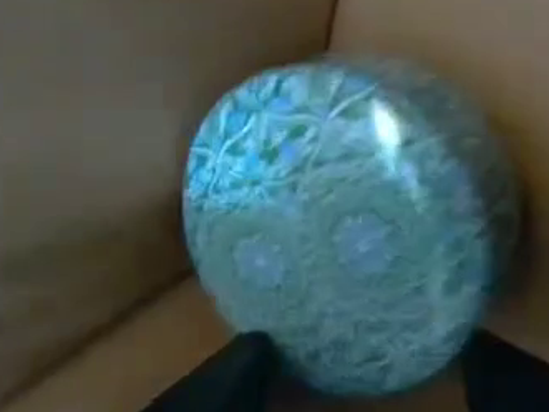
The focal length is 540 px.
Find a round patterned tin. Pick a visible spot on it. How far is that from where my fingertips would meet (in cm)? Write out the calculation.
Where the fingertips would meet: at (375, 369), depth ≈ 10.9 cm
Round patterned tin: at (349, 200), depth ≈ 9.5 cm
Forward = object depth − fingertip depth = 9.5 − 10.9 = -1.4 cm
Right of the fingertips ≈ -0.6 cm
Down from the fingertips ≈ -3.2 cm
Total distance = √(forward² + right² + down²) = √((-1.4)² + (-0.6)² + (-3.2)²) = 3.5 cm
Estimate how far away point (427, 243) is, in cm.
9.2
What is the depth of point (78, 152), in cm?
9.6
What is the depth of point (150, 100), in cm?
10.3
